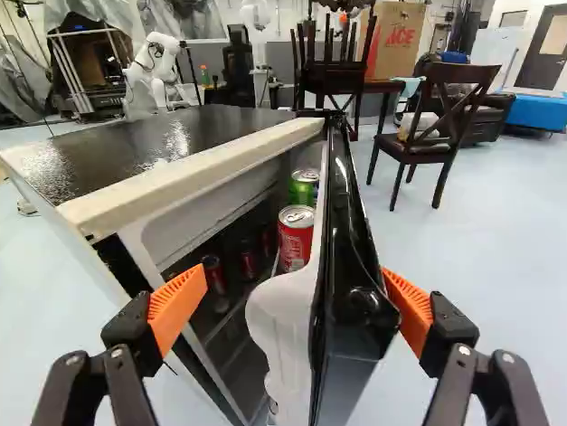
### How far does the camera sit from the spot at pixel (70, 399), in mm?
81 millimetres

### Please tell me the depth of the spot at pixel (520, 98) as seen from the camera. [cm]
259.7 centimetres

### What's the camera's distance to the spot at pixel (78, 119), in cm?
437.9 centimetres

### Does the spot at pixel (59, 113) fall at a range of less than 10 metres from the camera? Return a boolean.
true

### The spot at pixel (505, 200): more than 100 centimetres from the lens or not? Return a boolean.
true

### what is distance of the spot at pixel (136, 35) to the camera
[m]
2.721 metres

